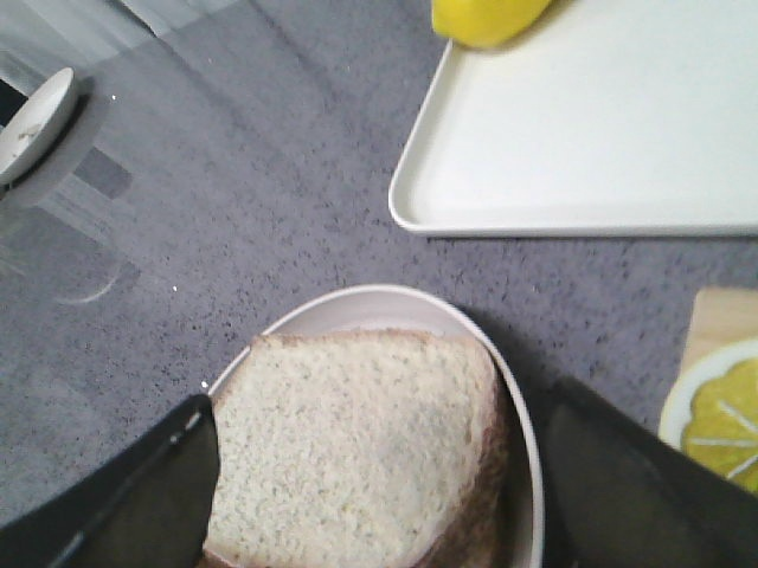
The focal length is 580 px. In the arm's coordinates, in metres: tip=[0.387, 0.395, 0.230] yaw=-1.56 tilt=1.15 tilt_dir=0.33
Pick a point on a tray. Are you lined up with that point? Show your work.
Tray: at (609, 123)
Where the gripper would land if lowered vertically: (556, 530)
Gap right in the picture ≈ 0.053 m
Gap up in the picture ≈ 0.173 m
Picture right, in the arm's axes = (cos(yaw), sin(yaw)) = (cos(-1.56), sin(-1.56)) = (0.011, -1.000)
Picture up, in the arm's axes = (-sin(yaw), cos(yaw)) = (1.000, 0.011)
Move = gap right × picture right + gap up × picture up = 0.053 × (0.011, -1.000) + 0.173 × (1.000, 0.011) = (0.174, -0.051) m
Goal = tip + move = (0.387, 0.395) + (0.174, -0.051) = (0.561, 0.344) m
Length of the move = √(0.174² + (-0.051)²) = 0.181 m
Lined up (within 0.02 m)? 0.181 ≥ 0.02, so no
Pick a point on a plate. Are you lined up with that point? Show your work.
Plate: at (374, 307)
Where the gripper would land if lowered vertically: (556, 530)
Gap right in the picture ≈ -0.069 m
Gap up in the picture ≈ 0.113 m
Picture right, in the arm's axes = (cos(yaw), sin(yaw)) = (cos(-1.56), sin(-1.56)) = (0.011, -1.000)
Picture up, in the arm's axes = (-sin(yaw), cos(yaw)) = (1.000, 0.011)
Move = gap right × picture right + gap up × picture up = -0.069 × (0.011, -1.000) + 0.113 × (1.000, 0.011) = (0.112, 0.070) m
Goal = tip + move = (0.387, 0.395) + (0.112, 0.070) = (0.499, 0.465) m
Length of the move = √(0.112² + 0.070²) = 0.132 m
Lined up (within 0.02 m)? 0.132 ≥ 0.02, so no
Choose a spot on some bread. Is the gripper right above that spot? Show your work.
Bread: at (361, 438)
Where the gripper would land if lowered vertically: (556, 530)
Gap right in the picture ≈ -0.057 m
Gap up in the picture ≈ 0.036 m
Picture right, in the arm's axes = (cos(yaw), sin(yaw)) = (cos(-1.56), sin(-1.56)) = (0.011, -1.000)
Picture up, in the arm's axes = (-sin(yaw), cos(yaw)) = (1.000, 0.011)
Move = gap right × picture right + gap up × picture up = -0.057 × (0.011, -1.000) + 0.036 × (1.000, 0.011) = (0.035, 0.057) m
Goal = tip + move = (0.387, 0.395) + (0.035, 0.057) = (0.422, 0.452) m
Length of the move = √(0.035² + 0.057²) = 0.067 m
Lined up (within 0.02 m)? 0.067 ≥ 0.02, so no
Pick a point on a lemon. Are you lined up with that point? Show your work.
Lemon: at (482, 24)
Where the gripper would land if lowered vertically: (556, 530)
Gap right in the picture ≈ 0.015 m (measured in the arm's xy plane; from this camera angle, the point appears left of the landing spot)
Gap up in the picture ≈ 0.264 m
Picture right, in the arm's axes = (cos(yaw), sin(yaw)) = (cos(-1.56), sin(-1.56)) = (0.011, -1.000)
Picture up, in the arm's axes = (-sin(yaw), cos(yaw)) = (1.000, 0.011)
Move = gap right × picture right + gap up × picture up = 0.015 × (0.011, -1.000) + 0.264 × (1.000, 0.011) = (0.264, -0.012) m
Goal = tip + move = (0.387, 0.395) + (0.264, -0.012) = (0.651, 0.383) m
Length of the move = √(0.264² + (-0.012)²) = 0.264 m
Lined up (within 0.02 m)? 0.264 ≥ 0.02, so no
